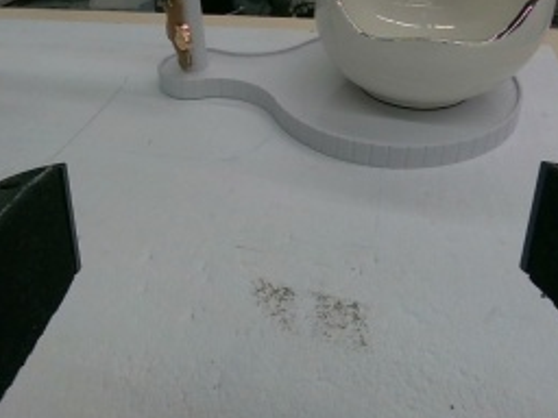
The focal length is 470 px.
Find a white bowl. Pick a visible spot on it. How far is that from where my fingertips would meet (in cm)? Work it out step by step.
Where the fingertips would meet: pixel (285, 199), depth: about 11.2 cm
White bowl: pixel (437, 1), depth: about 32.1 cm
Forward = object depth - fingertip depth = 32.1 - 11.2 = 20.9 cm
Right of the fingertips: about 12.0 cm
Down from the fingertips: about -12.0 cm
Distance = sqrt(forward^2 + right^2 + down^2) = sqrt(20.9^2 + 12.0^2 + (-12.0)^2) = 26.9 cm
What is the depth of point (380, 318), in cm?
19.7
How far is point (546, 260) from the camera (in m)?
0.079
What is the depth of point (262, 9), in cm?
173.8
